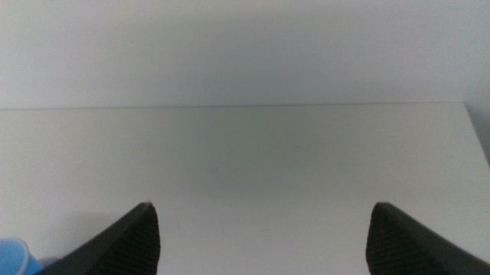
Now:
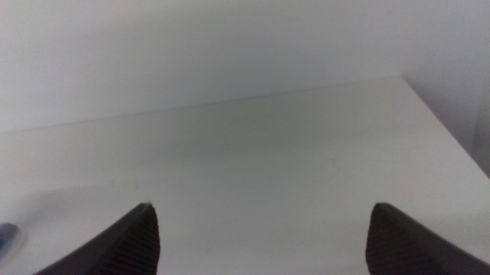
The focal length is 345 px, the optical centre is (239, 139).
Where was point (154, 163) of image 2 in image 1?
[197, 197]
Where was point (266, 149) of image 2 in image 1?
[315, 199]
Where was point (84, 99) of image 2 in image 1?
[117, 92]
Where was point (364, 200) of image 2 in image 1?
out of view
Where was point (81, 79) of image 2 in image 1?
[114, 73]
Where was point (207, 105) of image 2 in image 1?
[248, 110]
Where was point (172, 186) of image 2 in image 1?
[219, 238]
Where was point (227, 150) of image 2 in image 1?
[274, 192]
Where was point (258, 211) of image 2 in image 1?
out of view
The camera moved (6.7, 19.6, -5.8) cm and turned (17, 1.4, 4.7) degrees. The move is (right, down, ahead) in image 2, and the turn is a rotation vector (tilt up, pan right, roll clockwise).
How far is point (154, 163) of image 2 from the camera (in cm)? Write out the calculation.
Same point in image 1: (197, 197)
Lens distortion: small
Without the rotation = (197, 197) rotated by (-17, -1.4, -4.7) degrees = (193, 316)
Shift in y = 316 - 163 = 153 px
Pixels from centre = 316 - 139 = 177 px
Depth = (focal length * move down - pixels from centre * move ahead) / shift = (345 * 19.6 - 177 * (-5.8)) / 153 = (6762 - (-1026.6)) / 153 = 7788.6 / 153 = 50.9 cm
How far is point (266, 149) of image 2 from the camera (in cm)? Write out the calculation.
Same point in image 1: (315, 199)
Lens distortion: small
Without the rotation = (315, 199) rotated by (-17, -1.4, -4.7) degrees = (323, 306)
Shift in y = 306 - 149 = 157 px
Pixels from centre = 306 - 139 = 167 px
Depth = (focal length * move down - pixels from centre * move ahead) / shift = (345 * 19.6 - 167 * (-5.8)) / 157 = (6762 - (-968.6)) / 157 = 7730.6 / 157 = 49.2 cm
